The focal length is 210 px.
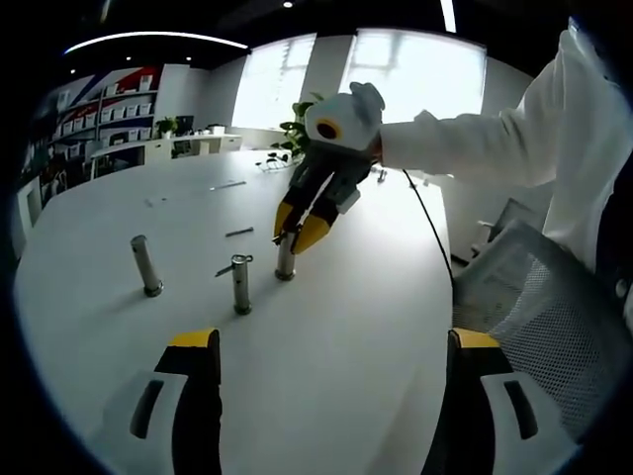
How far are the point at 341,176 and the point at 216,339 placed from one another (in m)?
0.198

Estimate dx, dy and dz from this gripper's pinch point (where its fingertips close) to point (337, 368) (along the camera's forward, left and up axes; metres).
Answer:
(0.044, -0.003, -0.052)

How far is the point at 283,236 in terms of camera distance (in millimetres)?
225

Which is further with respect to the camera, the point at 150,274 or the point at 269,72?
the point at 269,72

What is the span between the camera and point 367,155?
8.62 inches

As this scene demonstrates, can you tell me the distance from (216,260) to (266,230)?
116mm

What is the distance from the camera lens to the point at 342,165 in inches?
9.01

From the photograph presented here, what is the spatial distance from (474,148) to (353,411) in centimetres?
32.7

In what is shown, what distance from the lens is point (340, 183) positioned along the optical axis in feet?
0.741

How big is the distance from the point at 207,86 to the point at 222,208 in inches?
216.94

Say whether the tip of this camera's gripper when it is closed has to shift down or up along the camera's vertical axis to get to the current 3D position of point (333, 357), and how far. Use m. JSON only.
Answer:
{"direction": "down", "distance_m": 0.046}

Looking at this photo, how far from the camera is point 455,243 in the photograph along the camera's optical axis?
7.139ft

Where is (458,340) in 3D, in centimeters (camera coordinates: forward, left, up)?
(8.5, -6.6, -5.1)

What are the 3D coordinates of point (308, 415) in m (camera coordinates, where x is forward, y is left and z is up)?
(0.116, 0.016, -0.129)

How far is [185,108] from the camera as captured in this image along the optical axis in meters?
3.328

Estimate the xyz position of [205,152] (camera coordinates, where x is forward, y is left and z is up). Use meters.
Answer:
(2.792, 2.060, 1.470)

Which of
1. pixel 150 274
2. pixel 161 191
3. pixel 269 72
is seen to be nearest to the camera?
pixel 150 274

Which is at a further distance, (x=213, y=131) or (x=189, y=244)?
(x=213, y=131)

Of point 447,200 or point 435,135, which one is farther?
point 447,200

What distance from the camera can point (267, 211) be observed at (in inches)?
16.20

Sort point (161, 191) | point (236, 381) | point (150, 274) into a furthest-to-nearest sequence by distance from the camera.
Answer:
point (161, 191) → point (150, 274) → point (236, 381)

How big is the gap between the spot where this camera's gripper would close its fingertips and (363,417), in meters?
0.081

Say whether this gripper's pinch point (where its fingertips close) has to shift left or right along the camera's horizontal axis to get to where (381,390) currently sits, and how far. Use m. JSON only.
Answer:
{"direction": "right", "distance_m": 0.040}

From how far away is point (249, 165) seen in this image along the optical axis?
2.539ft

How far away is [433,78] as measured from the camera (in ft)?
5.495

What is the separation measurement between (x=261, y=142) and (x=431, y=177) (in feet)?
8.905

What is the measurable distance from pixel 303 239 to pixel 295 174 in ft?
0.279
